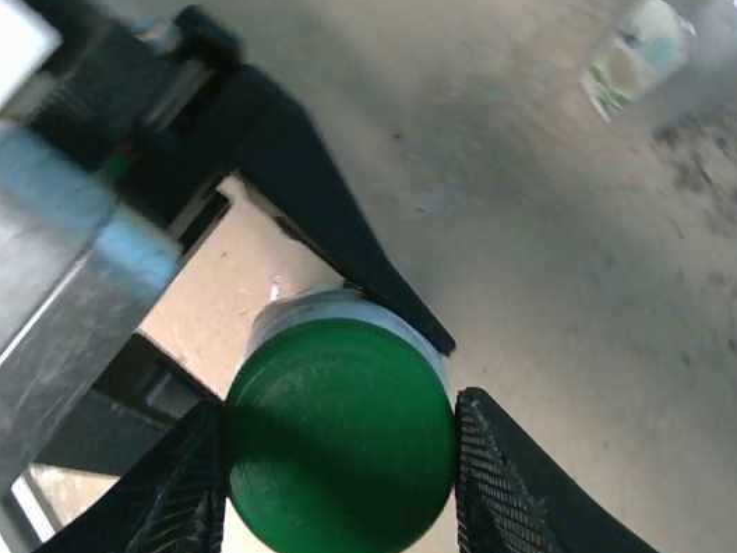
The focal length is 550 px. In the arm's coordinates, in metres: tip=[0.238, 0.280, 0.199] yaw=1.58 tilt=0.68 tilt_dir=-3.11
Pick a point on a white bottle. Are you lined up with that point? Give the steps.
White bottle: pixel (697, 37)
Where the gripper would land if it went straight down: (340, 422)
Gap right in the picture ~ 0.142 m
Gap up in the picture ~ 0.133 m
Picture right, in the arm's axes = (cos(yaw), sin(yaw)) = (cos(1.58), sin(1.58)) = (-0.009, 1.000)
Picture up, in the arm's axes = (-sin(yaw), cos(yaw)) = (-1.000, -0.009)
Move = gap right * picture right + gap up * picture up = 0.142 * (-0.009, 1.000) + 0.133 * (-1.000, -0.009) = (-0.134, 0.141) m
Target = tip + move = (0.238, 0.280) + (-0.134, 0.141) = (0.104, 0.421) m
Distance to move = sqrt((-0.134)**2 + 0.141**2) = 0.195 m
Lined up (within 0.02 m)? 0.195 >= 0.02, so no
